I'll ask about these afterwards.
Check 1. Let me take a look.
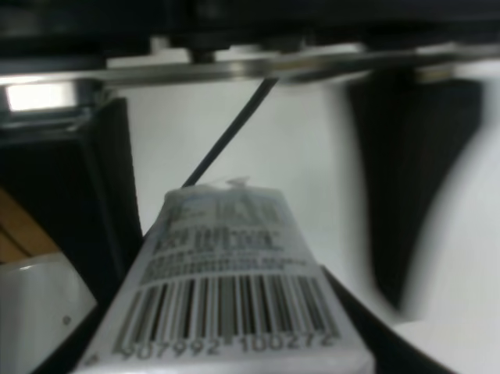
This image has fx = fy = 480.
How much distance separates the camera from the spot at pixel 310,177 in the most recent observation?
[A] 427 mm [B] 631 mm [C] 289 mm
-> A
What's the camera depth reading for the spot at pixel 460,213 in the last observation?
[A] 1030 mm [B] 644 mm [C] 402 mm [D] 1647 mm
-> C
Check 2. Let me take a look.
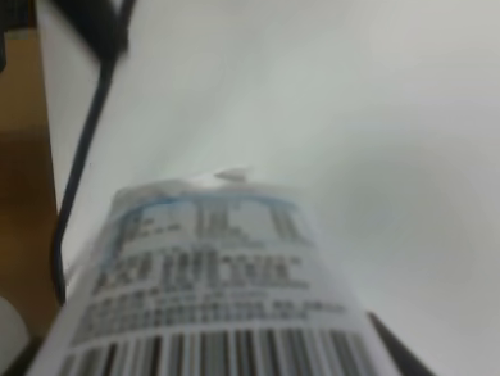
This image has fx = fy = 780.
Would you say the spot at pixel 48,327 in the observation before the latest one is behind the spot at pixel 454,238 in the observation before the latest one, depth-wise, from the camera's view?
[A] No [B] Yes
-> B
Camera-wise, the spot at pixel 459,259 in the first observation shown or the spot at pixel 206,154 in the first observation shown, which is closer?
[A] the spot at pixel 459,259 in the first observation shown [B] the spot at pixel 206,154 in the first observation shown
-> A
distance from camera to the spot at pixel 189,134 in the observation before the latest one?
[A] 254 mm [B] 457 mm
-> B
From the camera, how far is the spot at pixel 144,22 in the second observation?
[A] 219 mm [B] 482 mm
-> B
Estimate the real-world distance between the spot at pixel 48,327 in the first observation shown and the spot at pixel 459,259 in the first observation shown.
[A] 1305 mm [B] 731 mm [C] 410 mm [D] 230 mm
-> C
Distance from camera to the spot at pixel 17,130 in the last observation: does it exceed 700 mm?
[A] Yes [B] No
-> A
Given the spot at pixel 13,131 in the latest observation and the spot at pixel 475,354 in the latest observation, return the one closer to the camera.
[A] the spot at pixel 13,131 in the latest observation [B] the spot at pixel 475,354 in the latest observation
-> B
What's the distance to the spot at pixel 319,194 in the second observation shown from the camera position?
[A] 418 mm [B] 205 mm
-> A
